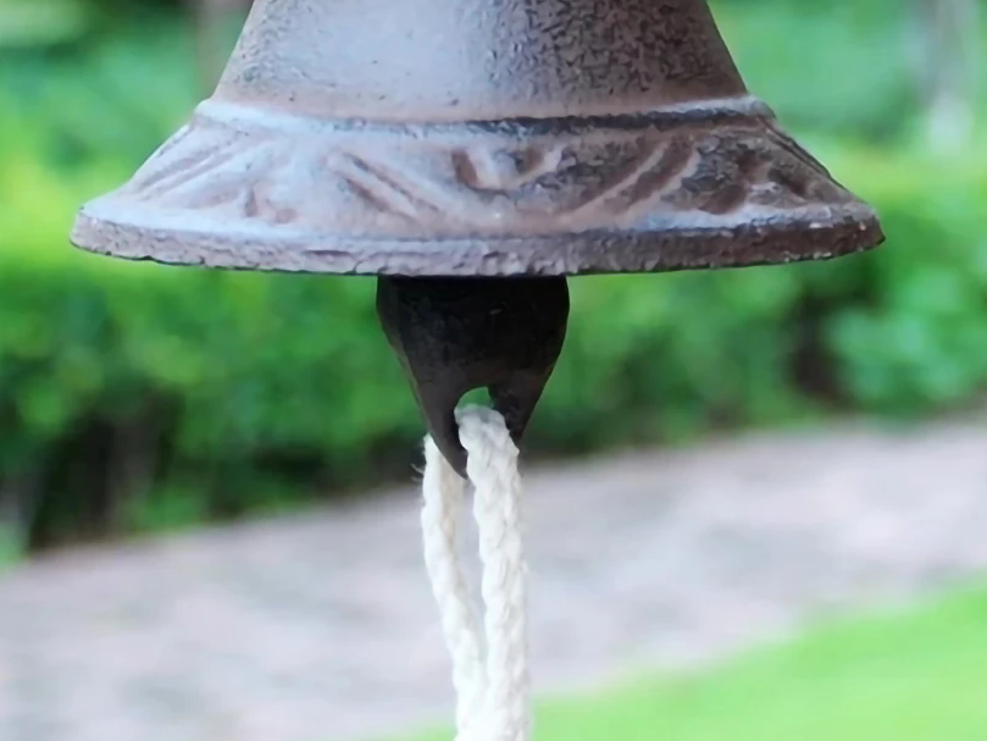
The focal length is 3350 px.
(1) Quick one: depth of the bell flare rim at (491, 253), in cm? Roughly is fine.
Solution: Approximately 40cm.
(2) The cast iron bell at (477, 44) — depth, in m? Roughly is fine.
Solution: Estimated at 0.43m.
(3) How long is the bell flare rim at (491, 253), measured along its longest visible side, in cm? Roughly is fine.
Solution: Somewhere around 10cm.
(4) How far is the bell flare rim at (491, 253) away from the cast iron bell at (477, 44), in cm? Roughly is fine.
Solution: ~4cm
